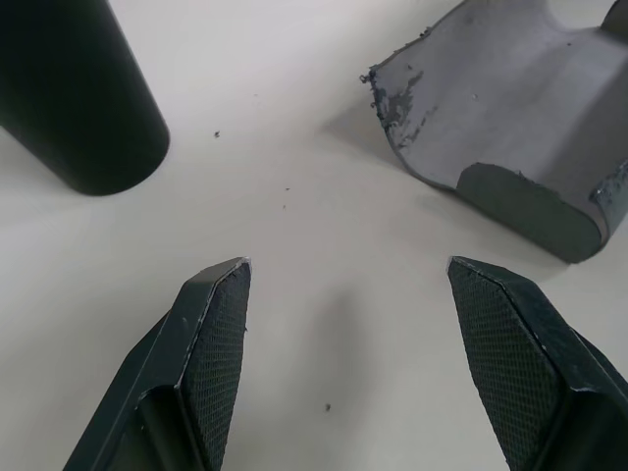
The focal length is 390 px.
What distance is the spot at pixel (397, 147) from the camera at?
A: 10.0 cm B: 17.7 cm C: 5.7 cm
B: 17.7 cm
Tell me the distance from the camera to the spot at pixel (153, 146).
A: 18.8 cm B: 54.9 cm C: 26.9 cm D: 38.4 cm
A: 18.8 cm
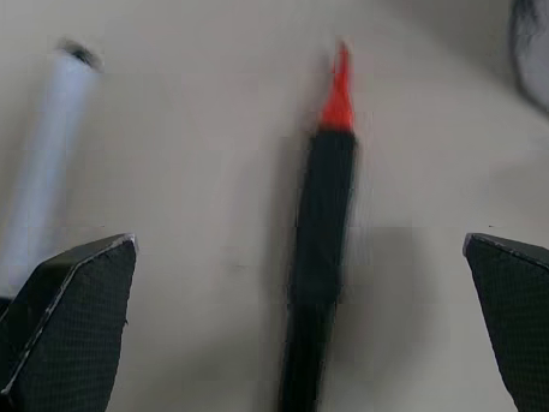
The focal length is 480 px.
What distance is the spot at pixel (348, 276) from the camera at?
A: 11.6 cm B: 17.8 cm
A: 11.6 cm
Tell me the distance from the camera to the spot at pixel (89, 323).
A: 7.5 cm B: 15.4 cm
A: 7.5 cm
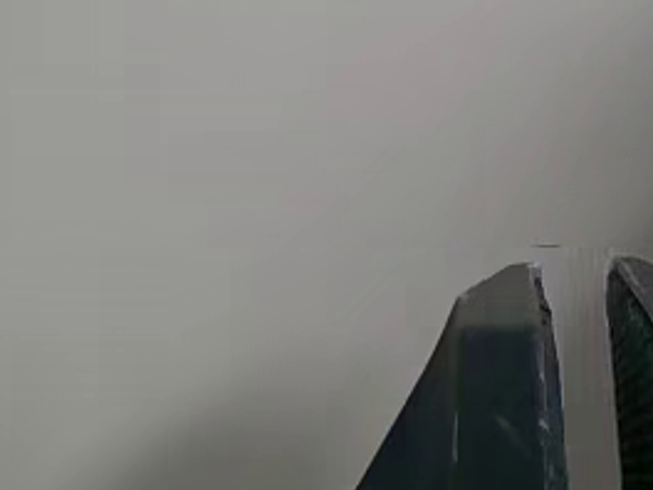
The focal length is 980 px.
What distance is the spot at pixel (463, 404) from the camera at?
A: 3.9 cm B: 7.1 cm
B: 7.1 cm
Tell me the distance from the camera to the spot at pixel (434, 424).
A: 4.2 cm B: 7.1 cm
B: 7.1 cm
